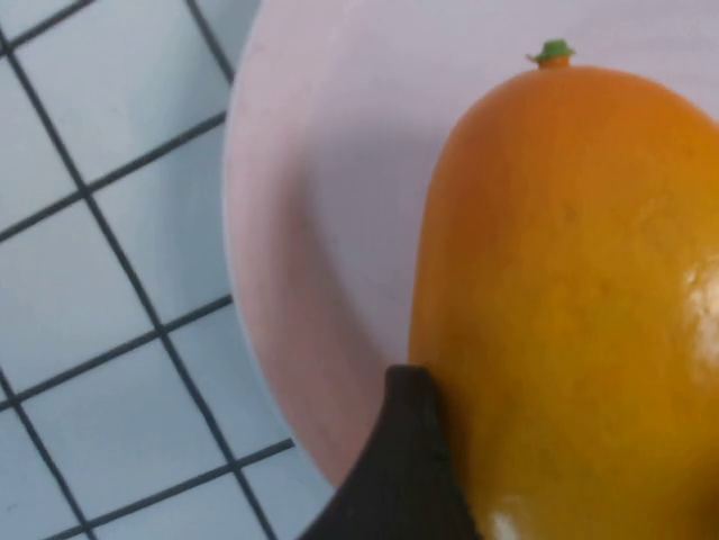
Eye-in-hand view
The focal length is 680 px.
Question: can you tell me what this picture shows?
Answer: a close-up of a shiny orange fruit with a little green stem over a pale pink plate on a white tiled surface, with a dark gripper finger at the bottom.

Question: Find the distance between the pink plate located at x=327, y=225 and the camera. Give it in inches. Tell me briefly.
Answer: Estimated at 7.0 inches.

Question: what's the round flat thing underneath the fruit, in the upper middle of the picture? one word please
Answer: plate

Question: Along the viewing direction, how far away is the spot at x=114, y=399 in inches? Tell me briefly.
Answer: About 7.9 inches from the camera.

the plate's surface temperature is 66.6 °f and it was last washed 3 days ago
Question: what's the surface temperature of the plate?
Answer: 66.6 °f

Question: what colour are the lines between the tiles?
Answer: dark grey or black

